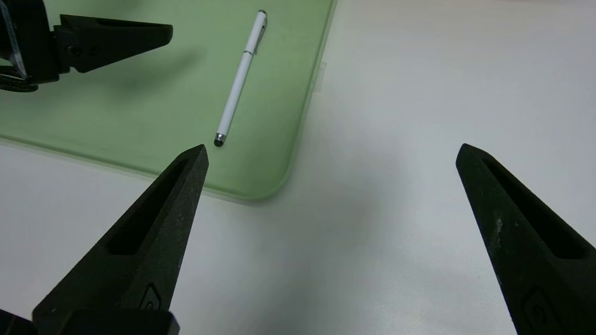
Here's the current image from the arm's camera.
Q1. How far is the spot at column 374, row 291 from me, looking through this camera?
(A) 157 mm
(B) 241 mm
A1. (B)

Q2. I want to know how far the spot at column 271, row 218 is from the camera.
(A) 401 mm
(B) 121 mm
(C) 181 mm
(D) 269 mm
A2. (D)

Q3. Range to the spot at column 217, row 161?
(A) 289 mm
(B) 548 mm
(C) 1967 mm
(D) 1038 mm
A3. (A)

